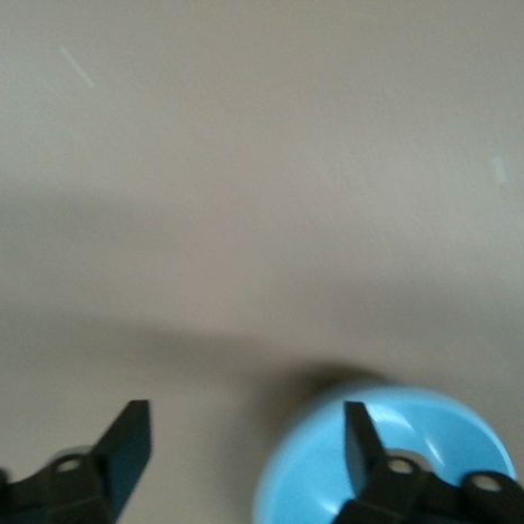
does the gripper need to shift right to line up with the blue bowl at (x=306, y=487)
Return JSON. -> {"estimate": true}
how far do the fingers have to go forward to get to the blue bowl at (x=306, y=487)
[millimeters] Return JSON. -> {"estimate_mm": 75}
